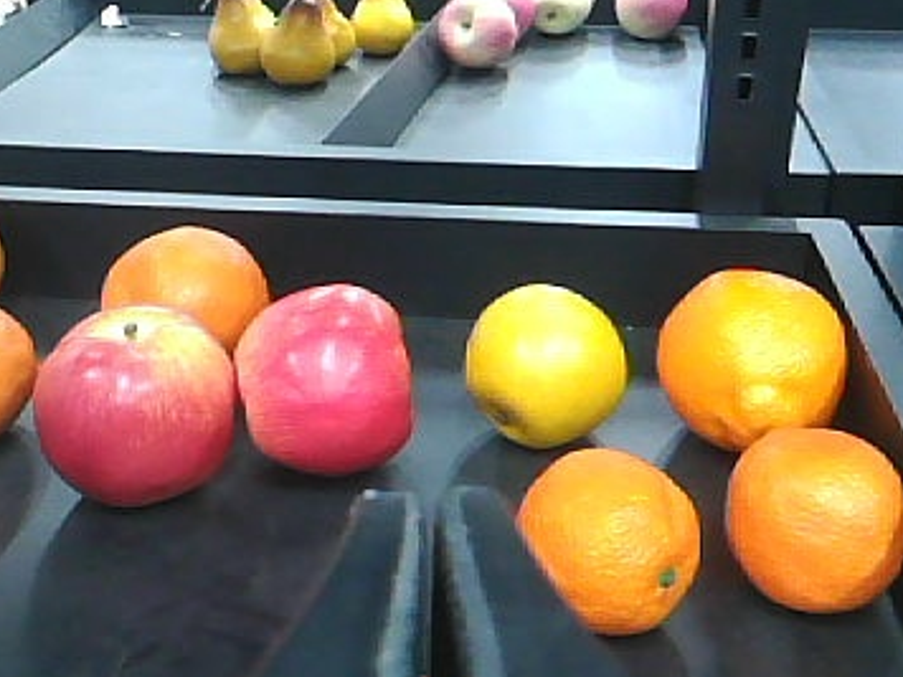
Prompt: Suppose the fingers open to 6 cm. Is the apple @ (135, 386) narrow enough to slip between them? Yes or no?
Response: No.

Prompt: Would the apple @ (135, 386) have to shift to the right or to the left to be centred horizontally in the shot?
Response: Right.

